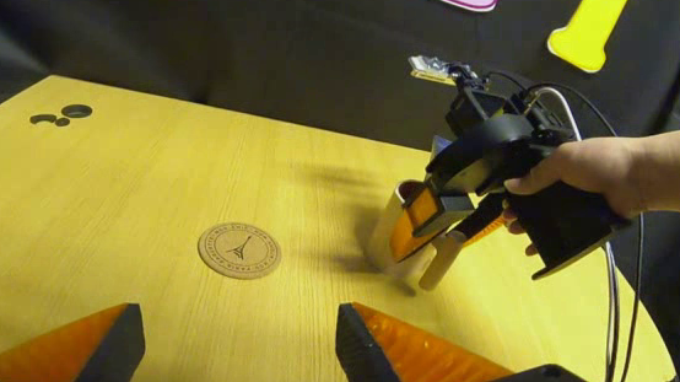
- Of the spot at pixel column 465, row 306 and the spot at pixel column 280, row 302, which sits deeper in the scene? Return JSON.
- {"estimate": "spot at pixel column 465, row 306"}
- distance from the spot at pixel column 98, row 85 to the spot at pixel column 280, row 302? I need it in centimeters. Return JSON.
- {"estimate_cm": 59.9}
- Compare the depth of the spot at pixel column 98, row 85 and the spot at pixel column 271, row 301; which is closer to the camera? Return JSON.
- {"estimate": "spot at pixel column 271, row 301"}
